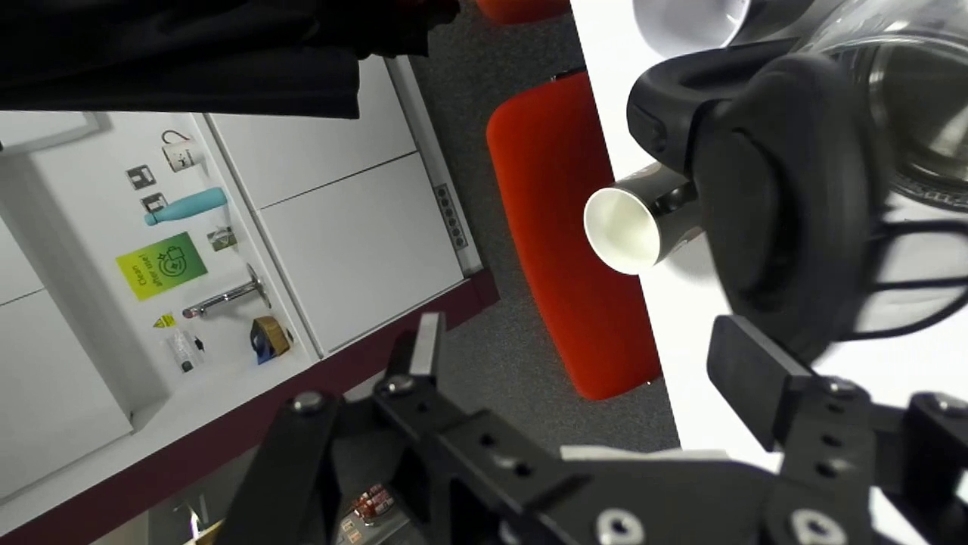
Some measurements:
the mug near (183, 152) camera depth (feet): 6.3
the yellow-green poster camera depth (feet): 7.0
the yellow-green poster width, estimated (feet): 0.6
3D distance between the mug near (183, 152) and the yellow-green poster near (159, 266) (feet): 1.7
